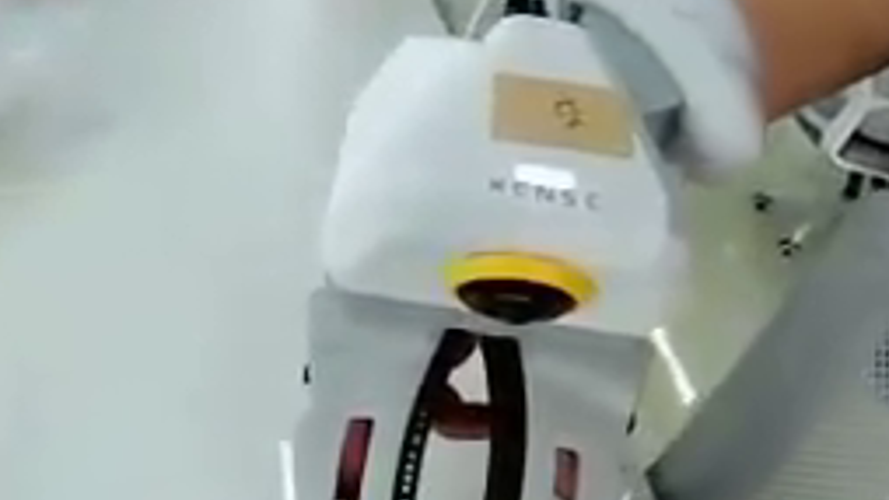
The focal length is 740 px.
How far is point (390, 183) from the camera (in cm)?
12.6
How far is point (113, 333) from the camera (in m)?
0.382
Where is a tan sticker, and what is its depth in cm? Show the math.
Pixel: (537, 113)
Edges: (494, 105), (630, 124)
Span in pixels = √((630 − 494)² + (124 − 105)²) = 137 px
Physical span ≈ 2.4 cm
Distance from the camera = focal length × physical span / span in pixels = 740 × 2.4 / 137 = 13.0 cm
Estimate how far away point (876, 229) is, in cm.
24.4
